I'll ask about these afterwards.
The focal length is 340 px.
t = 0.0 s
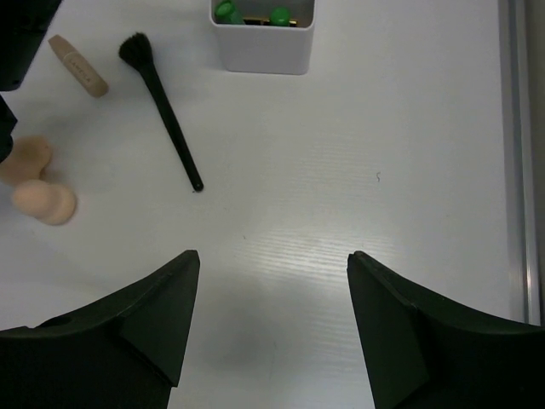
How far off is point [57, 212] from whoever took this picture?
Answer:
313 mm
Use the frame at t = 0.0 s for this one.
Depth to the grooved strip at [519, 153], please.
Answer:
346 mm
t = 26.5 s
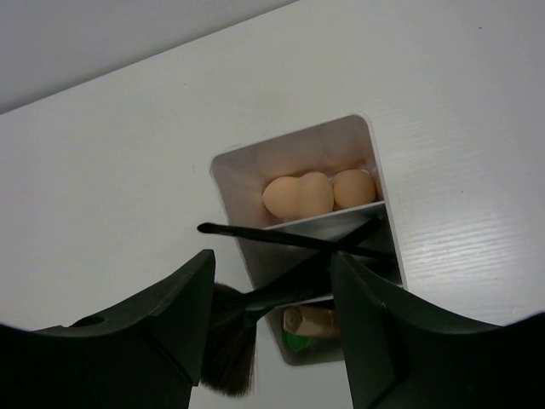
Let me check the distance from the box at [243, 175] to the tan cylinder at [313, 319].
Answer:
106 mm
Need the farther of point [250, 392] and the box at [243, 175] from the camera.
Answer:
point [250, 392]
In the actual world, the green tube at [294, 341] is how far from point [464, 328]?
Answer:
190 mm
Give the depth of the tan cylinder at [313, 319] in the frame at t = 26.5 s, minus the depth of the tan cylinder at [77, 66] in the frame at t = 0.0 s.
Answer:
-129 mm
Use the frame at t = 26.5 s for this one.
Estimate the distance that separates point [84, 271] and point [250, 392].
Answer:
233 mm
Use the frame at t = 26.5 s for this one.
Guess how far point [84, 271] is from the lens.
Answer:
385 mm
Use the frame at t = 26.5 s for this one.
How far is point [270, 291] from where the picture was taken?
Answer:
211 mm
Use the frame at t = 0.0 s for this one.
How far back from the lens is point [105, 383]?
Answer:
68 mm
